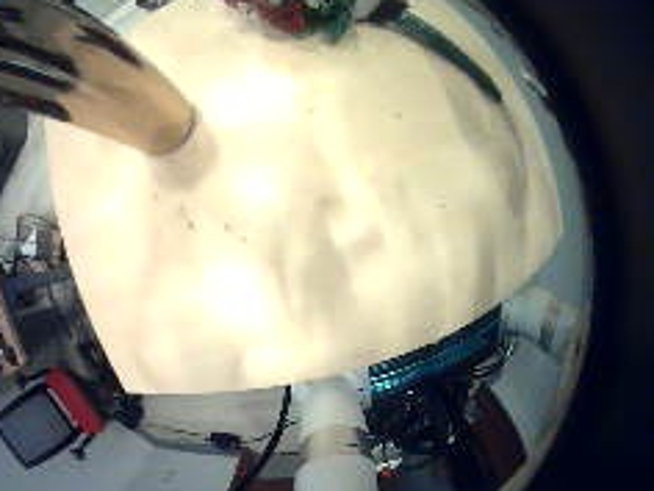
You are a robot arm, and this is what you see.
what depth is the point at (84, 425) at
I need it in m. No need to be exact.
0.32 meters or so.
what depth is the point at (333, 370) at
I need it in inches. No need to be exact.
The camera is 12 inches from the point at (333, 370).
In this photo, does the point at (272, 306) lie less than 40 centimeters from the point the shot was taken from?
Yes
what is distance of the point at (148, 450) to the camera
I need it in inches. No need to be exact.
The depth is 29 inches.
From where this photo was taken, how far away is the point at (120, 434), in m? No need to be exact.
Maybe 0.68 meters.
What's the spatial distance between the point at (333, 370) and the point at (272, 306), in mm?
It's about 136 millimeters.
